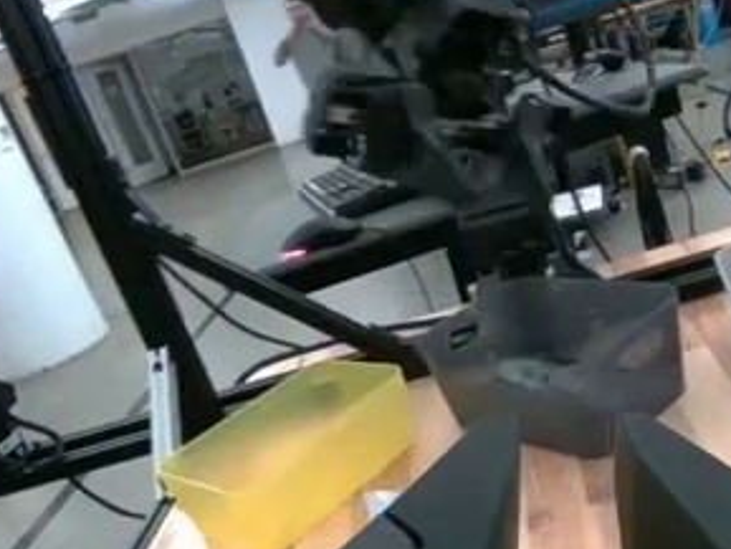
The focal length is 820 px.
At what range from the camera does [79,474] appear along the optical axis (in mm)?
927

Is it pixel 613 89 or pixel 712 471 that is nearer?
pixel 712 471

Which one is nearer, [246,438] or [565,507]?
[565,507]

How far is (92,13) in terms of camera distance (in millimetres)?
5296

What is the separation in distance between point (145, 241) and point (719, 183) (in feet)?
11.621

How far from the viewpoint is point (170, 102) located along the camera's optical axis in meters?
5.468

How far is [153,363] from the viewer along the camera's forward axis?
854 millimetres

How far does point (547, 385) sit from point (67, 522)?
2.618 meters

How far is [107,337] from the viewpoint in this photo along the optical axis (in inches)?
190.44

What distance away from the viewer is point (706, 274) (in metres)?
0.786

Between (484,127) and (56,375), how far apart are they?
437.9cm

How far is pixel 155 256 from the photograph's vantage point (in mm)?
830

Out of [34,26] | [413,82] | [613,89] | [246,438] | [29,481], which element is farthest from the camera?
[613,89]

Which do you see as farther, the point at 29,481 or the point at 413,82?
the point at 29,481

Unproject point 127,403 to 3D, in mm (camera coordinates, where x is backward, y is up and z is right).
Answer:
(-3718, -562, -1005)

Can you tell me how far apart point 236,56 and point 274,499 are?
17.021ft

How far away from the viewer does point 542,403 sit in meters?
0.598

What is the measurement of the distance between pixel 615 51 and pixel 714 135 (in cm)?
355.6

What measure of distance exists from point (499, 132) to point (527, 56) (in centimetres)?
6.2

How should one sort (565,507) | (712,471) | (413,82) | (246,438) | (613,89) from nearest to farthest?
(712,471)
(413,82)
(565,507)
(246,438)
(613,89)

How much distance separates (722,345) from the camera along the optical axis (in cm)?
67.3

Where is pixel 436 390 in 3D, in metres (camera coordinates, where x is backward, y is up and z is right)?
(-0.793, -0.113, 0.071)

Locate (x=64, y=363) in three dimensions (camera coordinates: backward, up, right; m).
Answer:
(-4.586, -0.473, -1.555)
